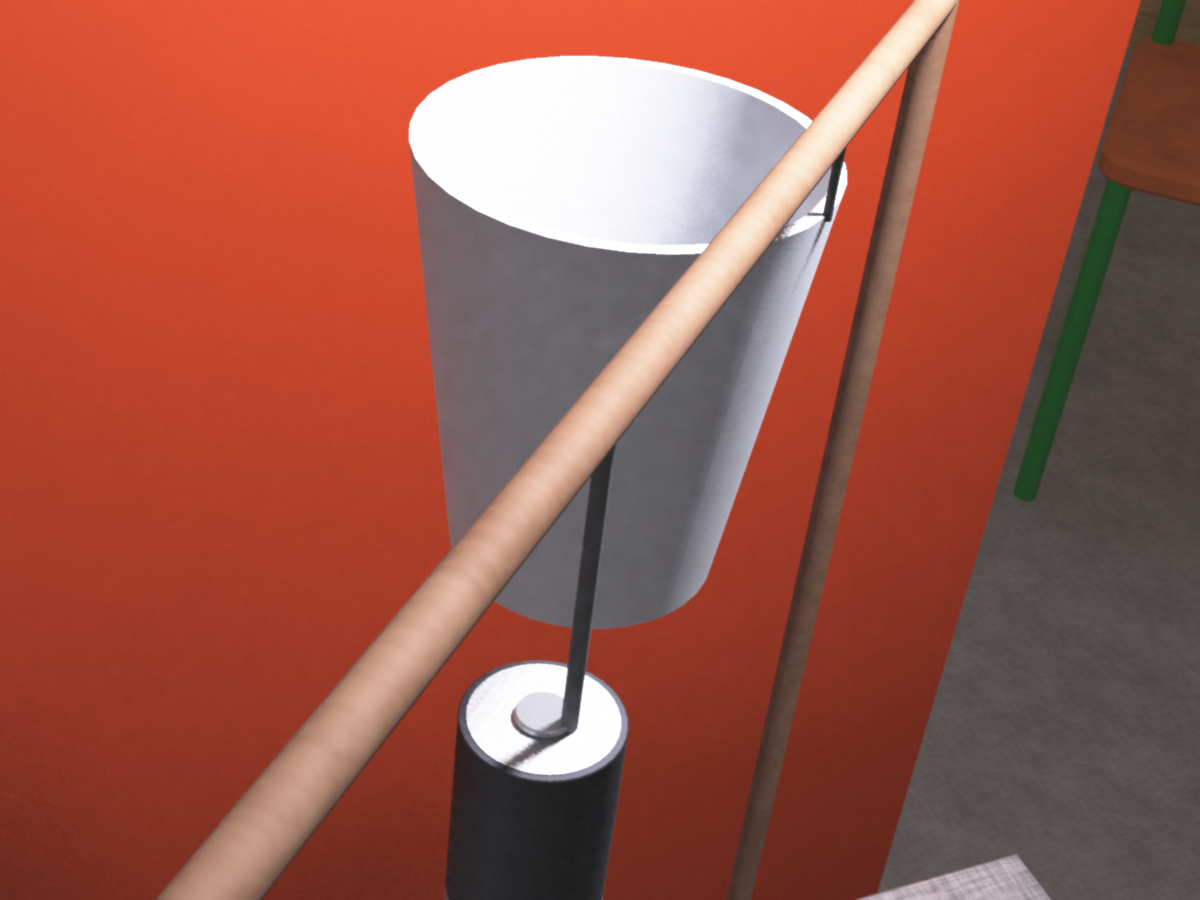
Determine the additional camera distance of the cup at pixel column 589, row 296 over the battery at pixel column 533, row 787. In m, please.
0.060 m

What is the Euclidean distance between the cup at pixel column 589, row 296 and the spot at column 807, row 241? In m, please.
0.043 m

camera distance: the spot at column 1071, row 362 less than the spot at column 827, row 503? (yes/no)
no

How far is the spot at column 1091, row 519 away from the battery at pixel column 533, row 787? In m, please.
1.953 m

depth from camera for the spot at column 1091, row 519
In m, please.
2.106 m

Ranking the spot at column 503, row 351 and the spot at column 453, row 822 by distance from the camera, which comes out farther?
the spot at column 503, row 351

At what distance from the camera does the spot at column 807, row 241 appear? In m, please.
0.321 m

